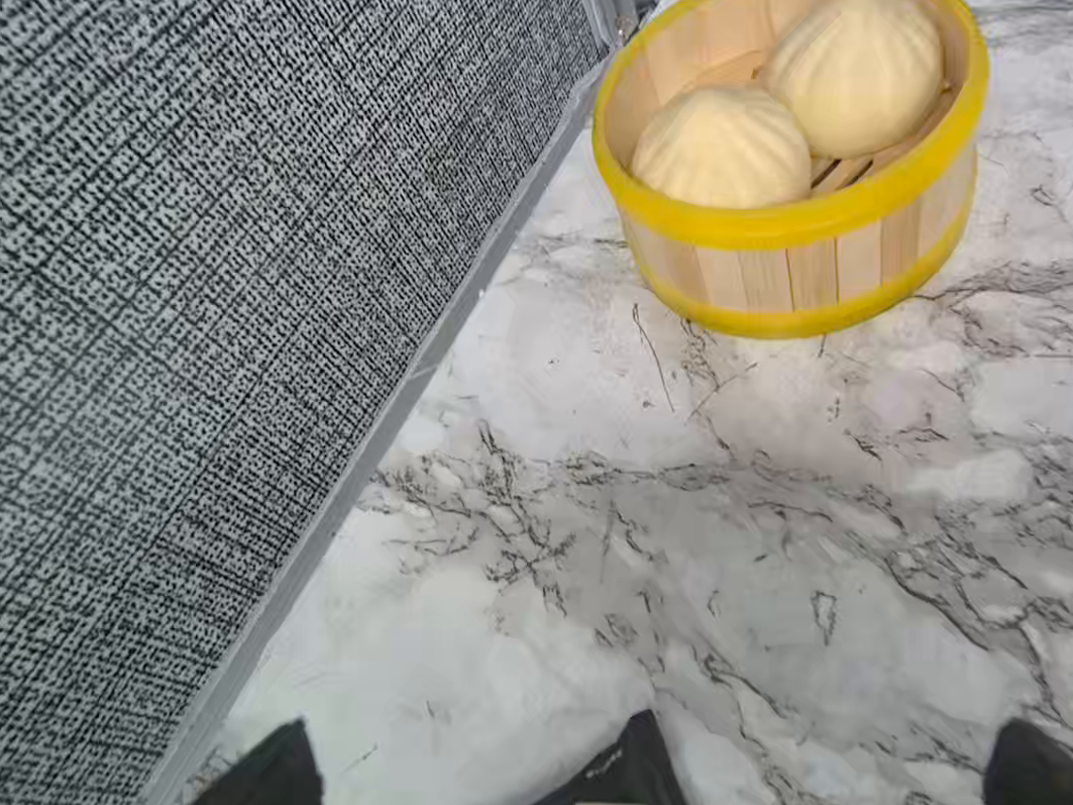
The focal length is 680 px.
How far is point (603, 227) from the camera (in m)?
0.35
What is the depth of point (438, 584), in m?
0.27
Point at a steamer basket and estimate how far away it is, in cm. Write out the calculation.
Location: (780, 271)
Edges: (622, 217), (987, 73)
Size in the image = √((987 − 622)² + (217 − 73)²) = 392 px
Actual size ≈ 14.2 cm
Depth = focal length × actual size / size in the image = 680 × 14.2 / 392 = 24.6 cm
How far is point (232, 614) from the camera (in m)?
0.34
